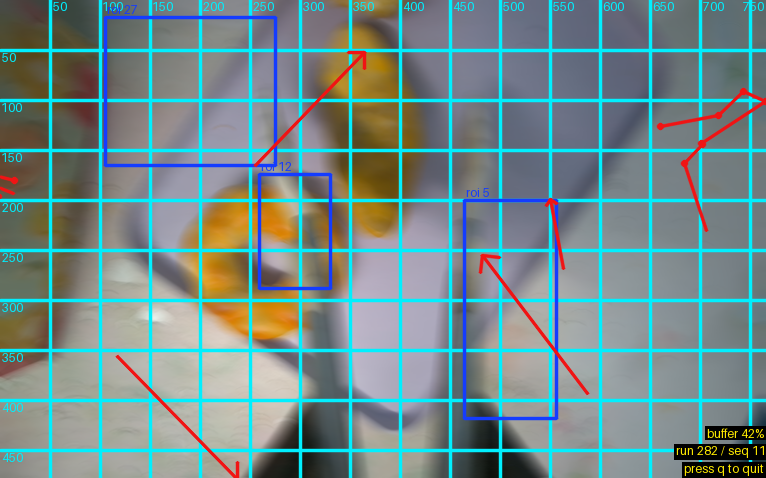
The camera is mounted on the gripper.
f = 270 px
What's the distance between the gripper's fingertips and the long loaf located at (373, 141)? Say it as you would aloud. one hundred thirty-eight millimetres
